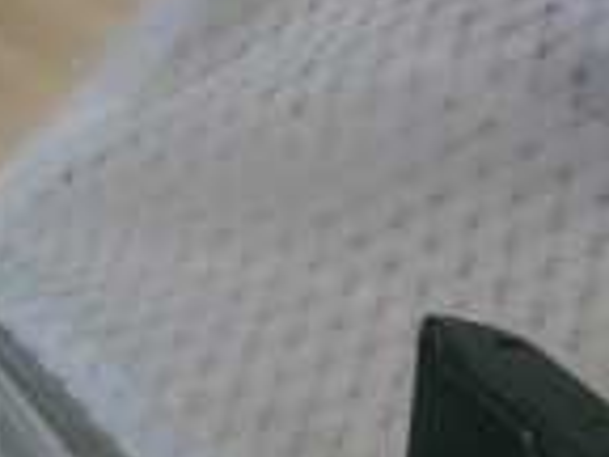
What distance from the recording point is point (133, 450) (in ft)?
0.496

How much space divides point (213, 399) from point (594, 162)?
70 mm

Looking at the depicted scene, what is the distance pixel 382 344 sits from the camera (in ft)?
0.494

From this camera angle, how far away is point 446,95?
0.537 feet

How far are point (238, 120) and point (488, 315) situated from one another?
59mm

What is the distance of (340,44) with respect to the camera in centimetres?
17.2

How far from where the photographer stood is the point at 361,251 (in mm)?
158

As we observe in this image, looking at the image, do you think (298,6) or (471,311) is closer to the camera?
(471,311)

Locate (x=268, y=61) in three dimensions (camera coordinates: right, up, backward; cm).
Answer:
(-0.8, 3.1, -17.6)

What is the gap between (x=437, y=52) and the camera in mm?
167

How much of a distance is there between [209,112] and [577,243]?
0.070 m

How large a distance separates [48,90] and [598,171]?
0.358 ft

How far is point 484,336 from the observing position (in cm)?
9.4

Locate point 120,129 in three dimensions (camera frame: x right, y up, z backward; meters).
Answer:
(-0.037, 0.020, -0.183)

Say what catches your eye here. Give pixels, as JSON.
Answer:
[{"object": "white mesh laundry bag", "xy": [581, 141]}]

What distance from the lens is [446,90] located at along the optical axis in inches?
6.46
